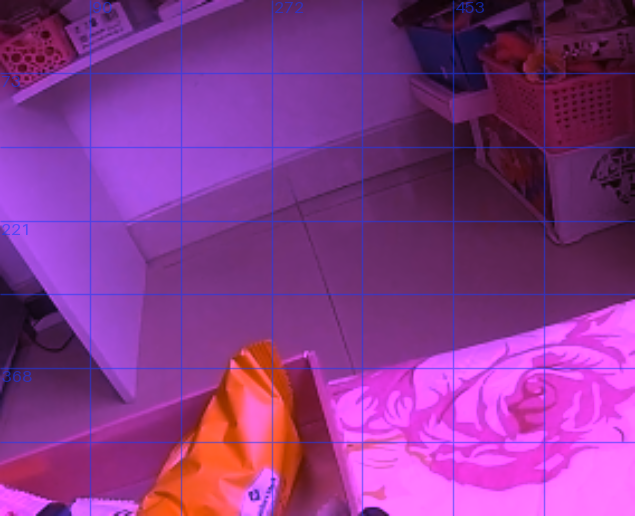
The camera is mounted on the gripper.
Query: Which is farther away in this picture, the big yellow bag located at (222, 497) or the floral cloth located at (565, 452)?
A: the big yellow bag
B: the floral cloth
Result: B
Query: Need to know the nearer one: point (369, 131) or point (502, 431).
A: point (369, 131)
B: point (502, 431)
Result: B
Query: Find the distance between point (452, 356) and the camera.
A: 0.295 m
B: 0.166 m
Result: A
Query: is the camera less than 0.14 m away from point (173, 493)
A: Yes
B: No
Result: B
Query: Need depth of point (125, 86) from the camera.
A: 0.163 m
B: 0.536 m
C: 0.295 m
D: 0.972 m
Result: D
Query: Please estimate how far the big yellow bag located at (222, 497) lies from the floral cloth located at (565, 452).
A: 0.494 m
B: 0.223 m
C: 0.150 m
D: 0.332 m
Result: C
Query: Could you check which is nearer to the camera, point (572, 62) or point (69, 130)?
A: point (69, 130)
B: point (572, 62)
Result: B
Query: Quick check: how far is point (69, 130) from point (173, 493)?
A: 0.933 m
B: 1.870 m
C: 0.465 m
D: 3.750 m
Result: A
